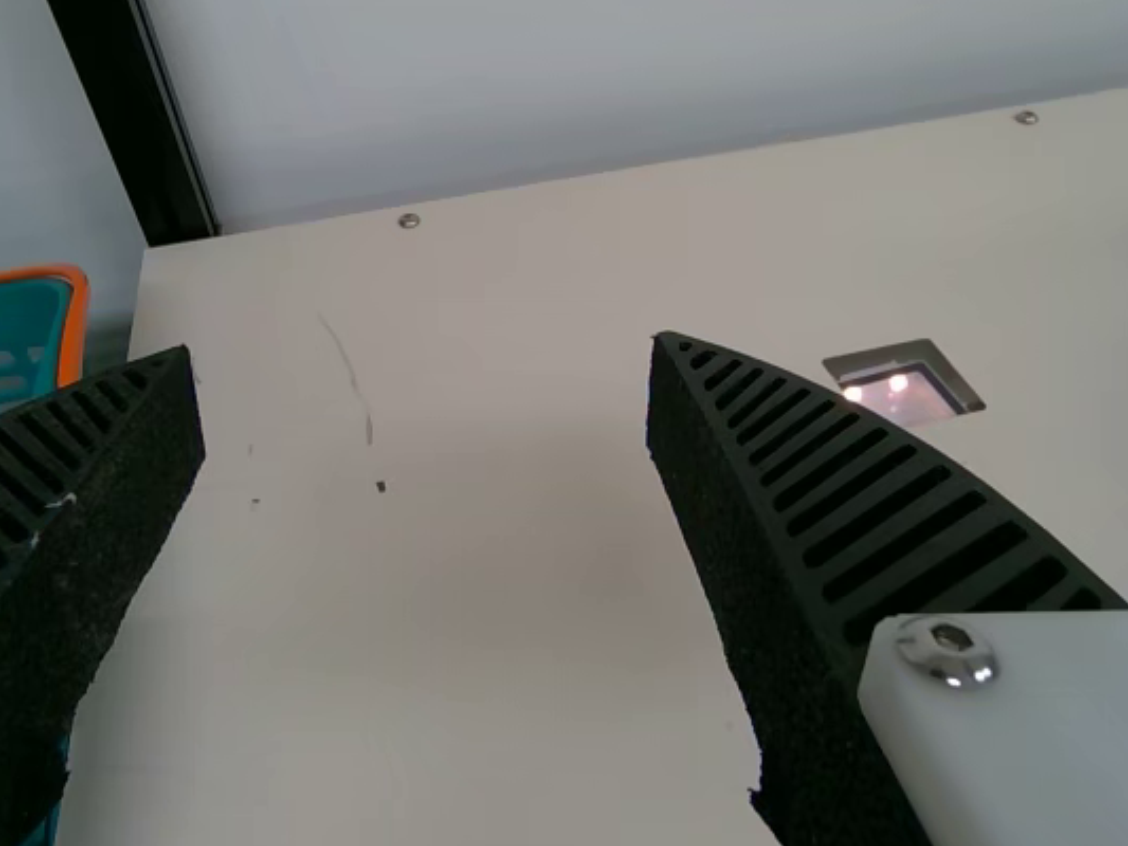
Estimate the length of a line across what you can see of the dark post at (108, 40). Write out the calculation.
Real span ≈ 4.3 cm
Opposite edges: (71, 56), (149, 23)
Apparent span = √((149 − 71)² + (56 − 23)²) = 85 px
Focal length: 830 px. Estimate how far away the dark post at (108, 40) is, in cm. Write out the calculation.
Distance from the camera = focal length × real span / apparent span = 830 × 4.3 / 85 = 42.0 cm
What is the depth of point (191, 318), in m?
0.452
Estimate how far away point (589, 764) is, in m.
0.291
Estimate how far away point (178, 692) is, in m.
0.316
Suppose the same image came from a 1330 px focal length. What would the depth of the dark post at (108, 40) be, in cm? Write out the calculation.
Distance from the camera = focal length × real span / apparent span = 1330 × 4.3 / 85 = 67.3 cm
